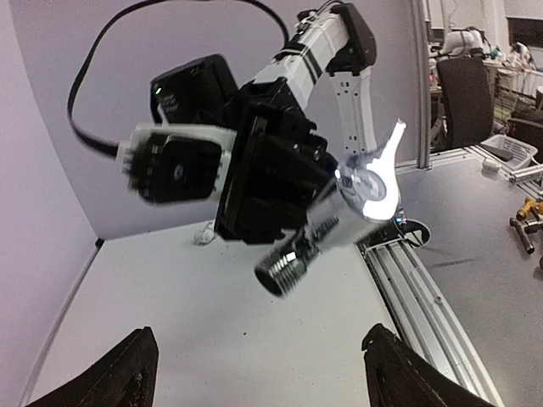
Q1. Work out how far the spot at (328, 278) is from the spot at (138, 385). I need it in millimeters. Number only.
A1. 487

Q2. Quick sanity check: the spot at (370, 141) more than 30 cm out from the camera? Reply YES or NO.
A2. YES

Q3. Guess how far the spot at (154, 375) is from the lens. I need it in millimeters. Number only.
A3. 90

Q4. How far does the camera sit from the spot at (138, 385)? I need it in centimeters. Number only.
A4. 7.8

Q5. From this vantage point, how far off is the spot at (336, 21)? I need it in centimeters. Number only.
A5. 34.8

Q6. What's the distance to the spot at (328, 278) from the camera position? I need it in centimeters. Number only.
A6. 52.8

